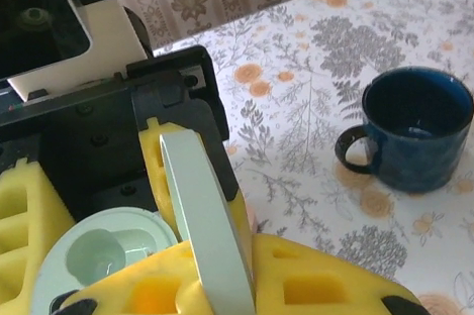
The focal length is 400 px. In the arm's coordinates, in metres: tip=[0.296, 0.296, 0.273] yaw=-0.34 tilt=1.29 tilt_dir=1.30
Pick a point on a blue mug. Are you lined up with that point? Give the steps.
Blue mug: pixel (417, 108)
Spot straight below the gripper: (238, 253)
Error right in the picture: about 0.141 m
Error up in the picture: about 0.238 m
Picture right, in the arm's axes = (cos(yaw), sin(yaw)) = (cos(-0.34), sin(-0.34)) = (0.943, -0.333)
Picture up, in the arm's axes = (-sin(yaw), cos(yaw)) = (0.333, 0.943)
Move = error right * picture right + error up * picture up = 0.141 * (0.943, -0.333) + 0.238 * (0.333, 0.943) = (0.212, 0.177) m
New position = tip + move = (0.296, 0.296) + (0.212, 0.177) = (0.508, 0.473) m
Distance to move = sqrt(0.212^2 + 0.177^2) = 0.276 m
Lined up (within 0.02 m)? 0.276 >= 0.02, so no
